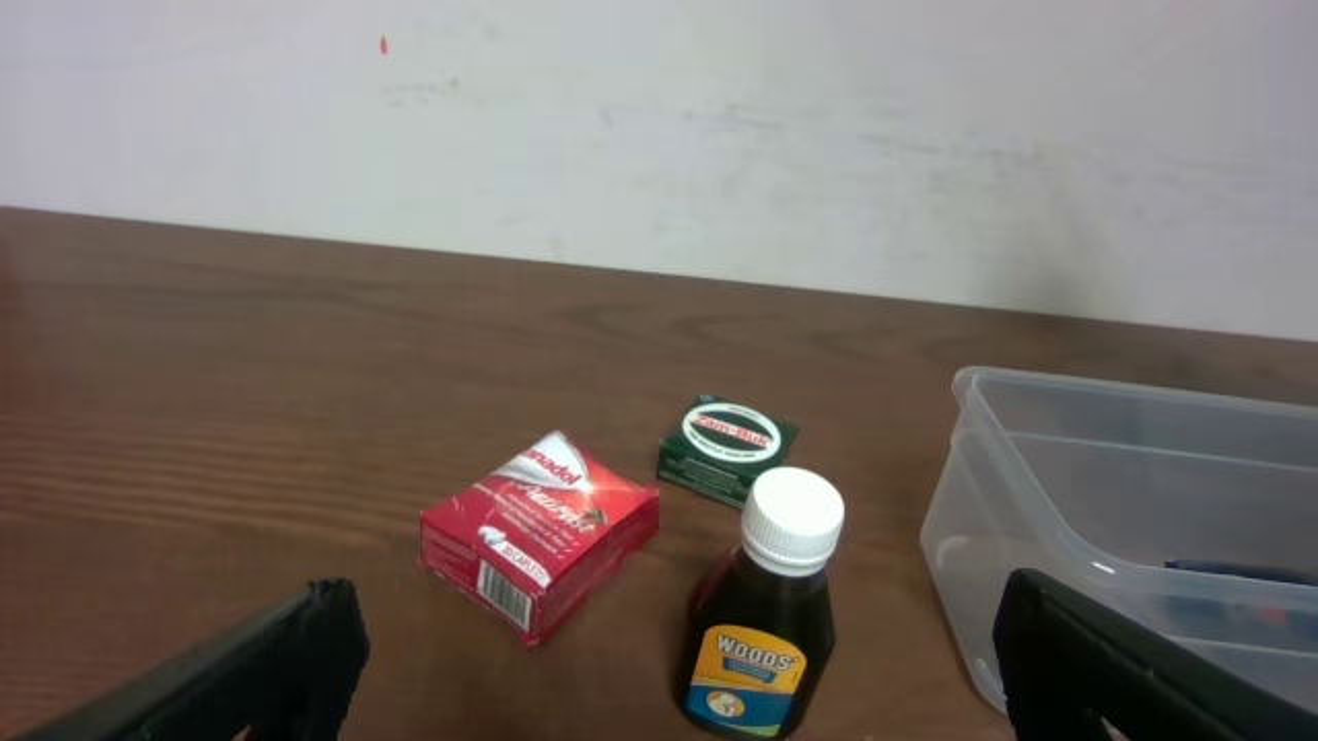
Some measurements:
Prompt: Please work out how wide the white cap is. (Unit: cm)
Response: My estimate is 2.9 cm.

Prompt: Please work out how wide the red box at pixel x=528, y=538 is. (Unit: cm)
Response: My estimate is 8.0 cm.

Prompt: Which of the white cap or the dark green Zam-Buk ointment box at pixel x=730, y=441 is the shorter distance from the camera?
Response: The white cap is nearer the lens.

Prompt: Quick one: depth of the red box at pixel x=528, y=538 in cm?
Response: Close to 28.1 cm.

